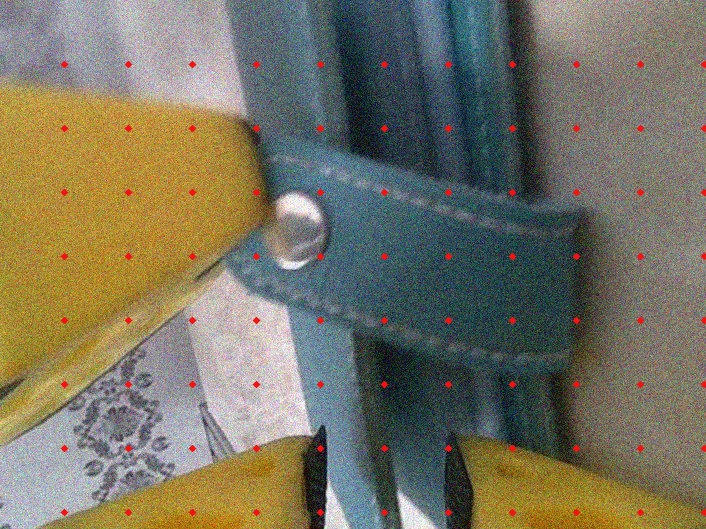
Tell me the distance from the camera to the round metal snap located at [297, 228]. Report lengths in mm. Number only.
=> 80
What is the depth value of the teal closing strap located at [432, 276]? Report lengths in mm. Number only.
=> 76
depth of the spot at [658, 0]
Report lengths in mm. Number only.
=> 60
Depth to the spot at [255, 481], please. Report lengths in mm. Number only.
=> 78
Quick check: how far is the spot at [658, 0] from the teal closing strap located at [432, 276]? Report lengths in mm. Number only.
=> 38
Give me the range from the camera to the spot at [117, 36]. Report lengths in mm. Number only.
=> 540
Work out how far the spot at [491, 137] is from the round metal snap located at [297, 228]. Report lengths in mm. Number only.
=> 27
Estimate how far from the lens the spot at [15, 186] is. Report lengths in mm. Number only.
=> 67
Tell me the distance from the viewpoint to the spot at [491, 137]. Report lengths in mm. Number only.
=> 79
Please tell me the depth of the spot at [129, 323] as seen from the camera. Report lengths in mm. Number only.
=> 82
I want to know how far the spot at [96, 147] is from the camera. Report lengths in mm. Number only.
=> 71
